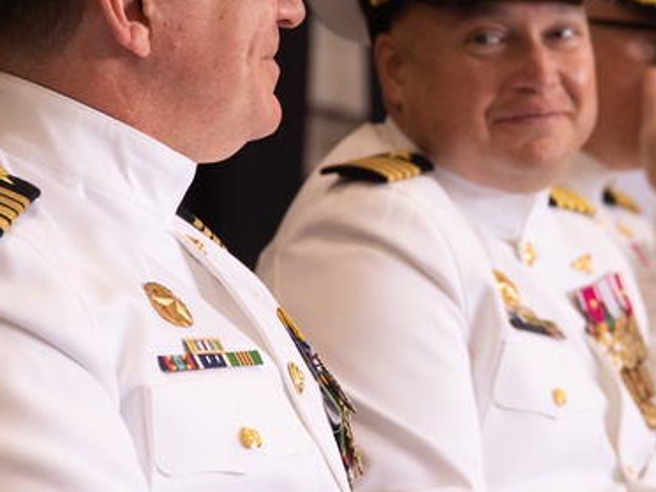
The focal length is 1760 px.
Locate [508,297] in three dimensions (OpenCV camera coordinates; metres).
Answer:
(0.19, 0.05, 1.88)

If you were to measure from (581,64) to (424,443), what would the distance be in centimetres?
53

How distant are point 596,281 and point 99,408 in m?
1.04

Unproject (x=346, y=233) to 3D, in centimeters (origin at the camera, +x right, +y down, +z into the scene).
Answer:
(2, -1, 183)

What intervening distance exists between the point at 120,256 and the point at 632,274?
109 cm

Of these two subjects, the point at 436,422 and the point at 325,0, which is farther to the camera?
the point at 325,0

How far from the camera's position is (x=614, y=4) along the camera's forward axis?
2.42 m

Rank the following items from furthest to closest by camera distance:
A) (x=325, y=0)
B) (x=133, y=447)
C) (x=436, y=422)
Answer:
(x=325, y=0) → (x=436, y=422) → (x=133, y=447)

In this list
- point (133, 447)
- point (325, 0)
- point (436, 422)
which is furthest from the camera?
point (325, 0)

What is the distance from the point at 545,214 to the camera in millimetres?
2114

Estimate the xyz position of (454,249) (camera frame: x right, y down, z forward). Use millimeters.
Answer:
(132, 4, 1837)

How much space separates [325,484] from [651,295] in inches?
36.3

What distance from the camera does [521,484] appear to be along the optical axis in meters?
1.85

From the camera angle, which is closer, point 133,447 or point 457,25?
point 133,447

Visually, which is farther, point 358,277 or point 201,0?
point 358,277

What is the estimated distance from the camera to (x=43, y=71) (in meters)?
1.38

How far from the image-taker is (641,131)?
2.38 meters

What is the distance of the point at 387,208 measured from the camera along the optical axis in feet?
6.01

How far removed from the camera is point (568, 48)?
1993 millimetres

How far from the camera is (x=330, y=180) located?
6.24 feet

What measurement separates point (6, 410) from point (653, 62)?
150cm

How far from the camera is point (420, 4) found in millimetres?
1998

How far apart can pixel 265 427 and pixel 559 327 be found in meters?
0.69
